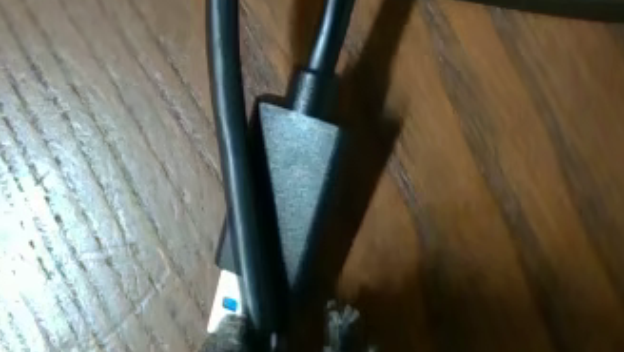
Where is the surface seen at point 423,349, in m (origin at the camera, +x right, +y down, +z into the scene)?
(0.018, 0.028, 0.103)

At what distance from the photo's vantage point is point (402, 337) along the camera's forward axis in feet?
0.338

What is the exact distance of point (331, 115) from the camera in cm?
9.5

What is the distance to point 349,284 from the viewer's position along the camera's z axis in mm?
103

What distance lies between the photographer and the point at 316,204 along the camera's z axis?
0.311 feet

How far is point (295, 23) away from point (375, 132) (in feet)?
0.073

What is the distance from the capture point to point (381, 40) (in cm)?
10.1

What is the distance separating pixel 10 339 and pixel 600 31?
0.111 meters

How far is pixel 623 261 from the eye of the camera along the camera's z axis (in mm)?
101

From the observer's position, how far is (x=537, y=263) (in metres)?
0.102

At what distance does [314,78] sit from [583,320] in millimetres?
58

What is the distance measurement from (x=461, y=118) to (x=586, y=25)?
0.025 meters

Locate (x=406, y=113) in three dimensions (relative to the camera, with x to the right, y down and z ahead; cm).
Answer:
(1.5, -1.0, 10.1)

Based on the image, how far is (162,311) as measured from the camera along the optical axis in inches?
4.09

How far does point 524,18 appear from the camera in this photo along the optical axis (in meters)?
0.100

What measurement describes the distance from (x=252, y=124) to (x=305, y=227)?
0.70 inches

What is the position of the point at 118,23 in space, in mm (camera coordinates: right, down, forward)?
(-33, -26, 102)

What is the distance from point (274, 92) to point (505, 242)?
4.4 centimetres
